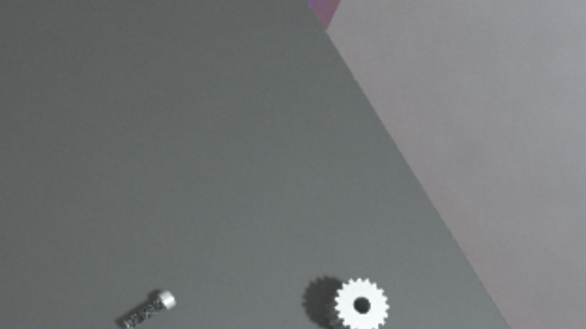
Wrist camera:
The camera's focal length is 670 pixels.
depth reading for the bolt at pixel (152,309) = 331 mm
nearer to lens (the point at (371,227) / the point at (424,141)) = The point at (371,227)
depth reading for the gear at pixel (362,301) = 353 mm
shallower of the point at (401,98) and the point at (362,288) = The point at (362,288)
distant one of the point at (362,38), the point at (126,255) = The point at (362,38)
